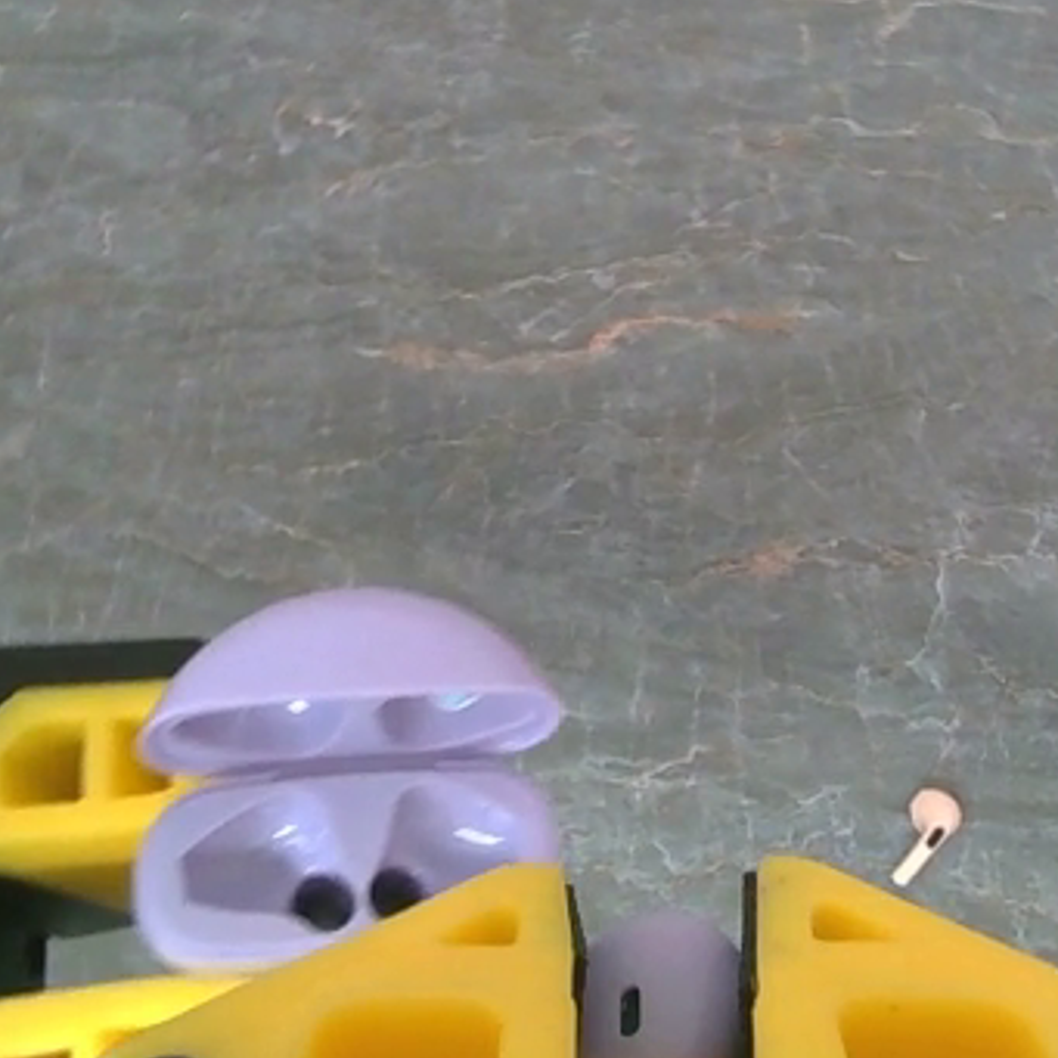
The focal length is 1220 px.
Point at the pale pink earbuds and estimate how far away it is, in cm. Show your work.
Position in the image: (929, 829)
Endpoints: (921, 869), (942, 788)
Apparent size = √((942 - 921)² + (869 - 788)²) = 84 px
Physical size ≈ 2.7 cm
Depth = focal length × physical size / apparent size = 1220 × 2.7 / 84 = 39.2 cm
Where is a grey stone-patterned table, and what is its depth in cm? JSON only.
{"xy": [594, 200], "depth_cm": 51.0}
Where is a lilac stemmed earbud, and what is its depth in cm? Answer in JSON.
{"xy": [659, 1013], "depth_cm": 8.3}
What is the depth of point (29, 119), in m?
0.549
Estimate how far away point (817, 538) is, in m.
0.443
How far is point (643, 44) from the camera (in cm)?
54.3
